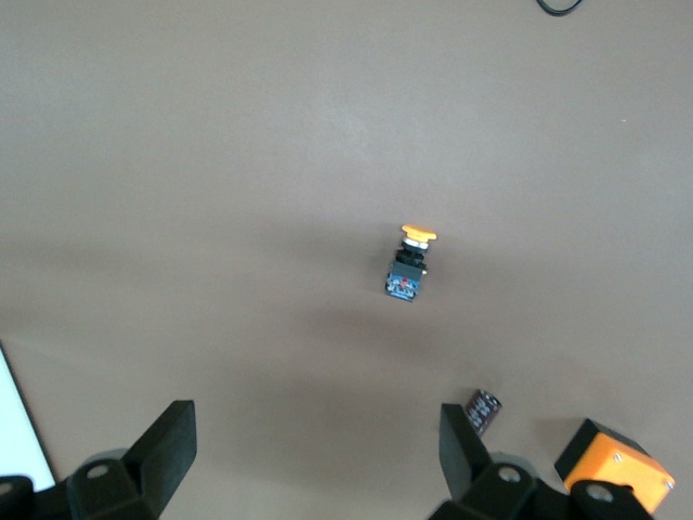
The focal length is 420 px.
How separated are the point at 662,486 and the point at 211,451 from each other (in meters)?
0.53

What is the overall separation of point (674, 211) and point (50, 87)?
0.72 metres

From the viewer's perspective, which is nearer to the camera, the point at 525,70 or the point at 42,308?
the point at 525,70

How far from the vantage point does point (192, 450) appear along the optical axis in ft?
0.48

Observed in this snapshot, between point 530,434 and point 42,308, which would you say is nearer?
point 530,434

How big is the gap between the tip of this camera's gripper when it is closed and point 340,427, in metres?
0.39

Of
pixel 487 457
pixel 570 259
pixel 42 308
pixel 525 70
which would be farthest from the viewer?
pixel 42 308

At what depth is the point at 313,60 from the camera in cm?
45.3

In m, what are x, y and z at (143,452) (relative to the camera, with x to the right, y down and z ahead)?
(-0.058, 0.053, 0.116)

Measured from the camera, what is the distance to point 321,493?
1.799 feet

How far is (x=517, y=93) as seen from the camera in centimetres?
43.9

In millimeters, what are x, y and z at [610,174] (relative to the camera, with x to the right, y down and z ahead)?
(279, -93, 445)

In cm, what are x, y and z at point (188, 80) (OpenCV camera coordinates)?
(-18.1, -20.4, 47.0)

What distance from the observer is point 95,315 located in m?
0.53

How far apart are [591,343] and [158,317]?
52.2cm

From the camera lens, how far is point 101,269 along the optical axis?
52.2 centimetres

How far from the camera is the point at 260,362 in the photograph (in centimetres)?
52.3

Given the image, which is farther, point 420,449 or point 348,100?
point 420,449

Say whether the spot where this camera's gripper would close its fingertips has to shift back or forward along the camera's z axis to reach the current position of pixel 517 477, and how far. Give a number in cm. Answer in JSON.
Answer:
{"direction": "back", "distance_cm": 6.1}

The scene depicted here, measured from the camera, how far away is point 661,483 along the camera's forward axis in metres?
0.44

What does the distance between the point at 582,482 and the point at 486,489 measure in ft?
0.09

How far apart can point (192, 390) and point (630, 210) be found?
0.56 m

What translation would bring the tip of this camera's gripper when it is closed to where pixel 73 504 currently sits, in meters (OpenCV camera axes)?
(-0.053, -0.004, -0.068)

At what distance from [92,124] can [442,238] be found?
43.1 centimetres

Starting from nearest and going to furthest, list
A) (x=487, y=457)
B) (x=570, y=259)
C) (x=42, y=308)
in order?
(x=487, y=457) → (x=570, y=259) → (x=42, y=308)

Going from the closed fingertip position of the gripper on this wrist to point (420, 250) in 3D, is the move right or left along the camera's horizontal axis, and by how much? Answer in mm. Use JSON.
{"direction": "right", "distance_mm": 88}

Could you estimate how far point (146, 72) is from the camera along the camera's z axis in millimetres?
473
